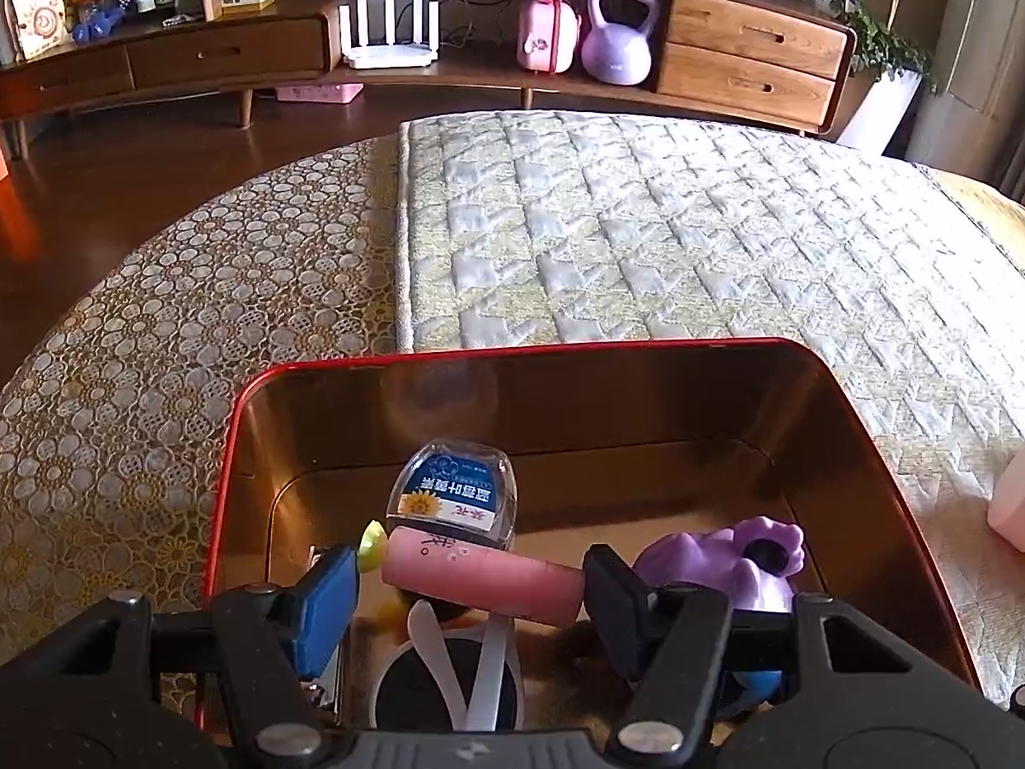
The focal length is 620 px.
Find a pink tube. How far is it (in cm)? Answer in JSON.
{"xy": [433, 565], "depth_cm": 14.5}
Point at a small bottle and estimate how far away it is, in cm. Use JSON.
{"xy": [456, 487], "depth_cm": 18.7}
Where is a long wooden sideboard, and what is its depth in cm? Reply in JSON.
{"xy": [745, 52], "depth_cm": 125.1}
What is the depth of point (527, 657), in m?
0.17
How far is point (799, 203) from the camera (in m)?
0.38
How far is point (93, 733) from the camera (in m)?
0.05
